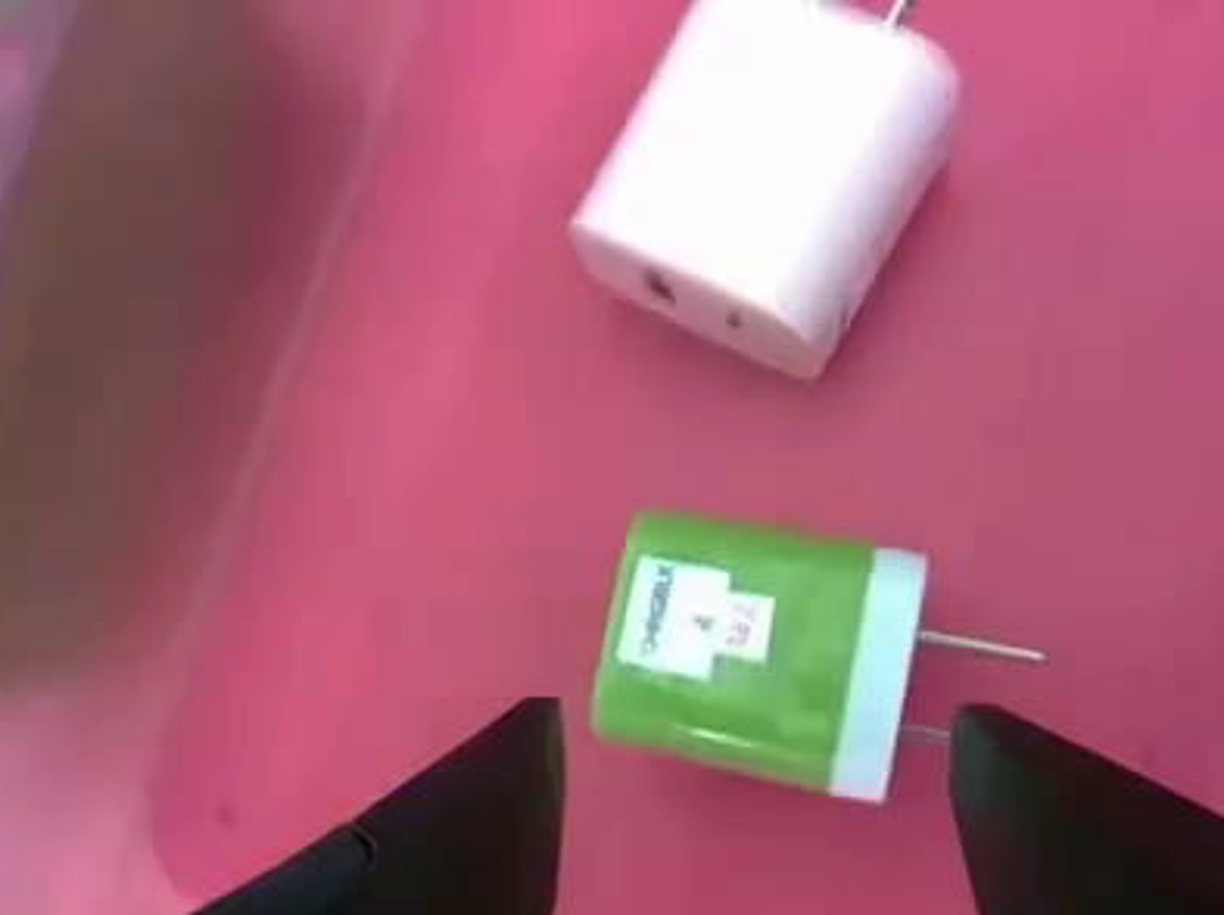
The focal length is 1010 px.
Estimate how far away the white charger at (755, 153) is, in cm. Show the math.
Real size ≈ 4.3 cm
Edge pixels: (642, 90), (900, 235)
Apparent size = √((900 − 642)² + (235 − 90)²) = 296 px
Distance from the camera = focal length × real size / apparent size = 1010 × 4.3 / 296 = 14.7 cm
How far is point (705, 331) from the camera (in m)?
0.161
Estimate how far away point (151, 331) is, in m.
0.159
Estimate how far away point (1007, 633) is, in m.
0.152
